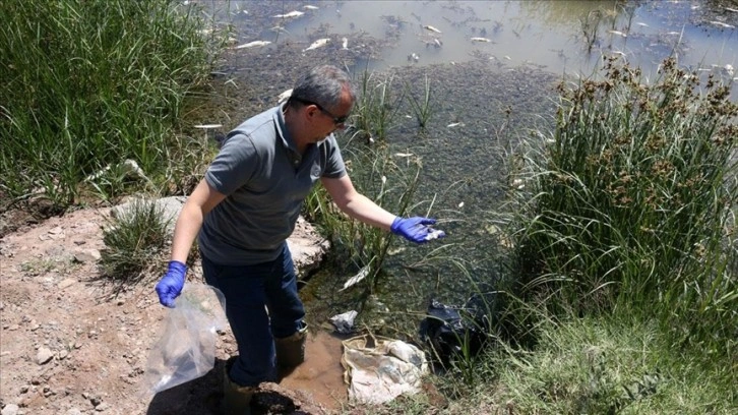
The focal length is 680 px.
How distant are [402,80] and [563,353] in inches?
165

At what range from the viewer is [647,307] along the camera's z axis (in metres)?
3.21

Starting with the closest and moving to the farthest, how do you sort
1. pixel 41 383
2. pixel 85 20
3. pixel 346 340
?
pixel 41 383
pixel 346 340
pixel 85 20

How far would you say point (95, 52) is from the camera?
5117 mm

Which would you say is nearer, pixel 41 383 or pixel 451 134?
pixel 41 383

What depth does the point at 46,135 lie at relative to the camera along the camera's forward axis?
460 centimetres

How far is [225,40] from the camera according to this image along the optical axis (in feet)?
22.4

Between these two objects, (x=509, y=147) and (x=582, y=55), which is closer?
(x=509, y=147)

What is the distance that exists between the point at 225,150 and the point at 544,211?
6.27 feet

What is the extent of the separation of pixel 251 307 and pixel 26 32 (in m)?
3.41

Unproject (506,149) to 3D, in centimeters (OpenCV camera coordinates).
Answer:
(113, -48, 556)

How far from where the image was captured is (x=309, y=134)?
2.59 metres

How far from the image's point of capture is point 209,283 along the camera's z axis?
295 cm

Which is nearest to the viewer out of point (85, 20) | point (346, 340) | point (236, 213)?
point (236, 213)

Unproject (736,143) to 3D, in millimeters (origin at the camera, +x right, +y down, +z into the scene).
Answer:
(1925, -333, 3557)

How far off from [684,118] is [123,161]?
363 centimetres

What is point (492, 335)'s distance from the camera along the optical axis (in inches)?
137

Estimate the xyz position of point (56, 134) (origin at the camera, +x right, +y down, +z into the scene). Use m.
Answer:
(-2.18, -0.51, 4.73)

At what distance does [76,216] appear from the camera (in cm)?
438

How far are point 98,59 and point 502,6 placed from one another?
5510 mm

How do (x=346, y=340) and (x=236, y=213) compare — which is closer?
(x=236, y=213)

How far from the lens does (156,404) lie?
3.24 meters

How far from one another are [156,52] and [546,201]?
3662 millimetres
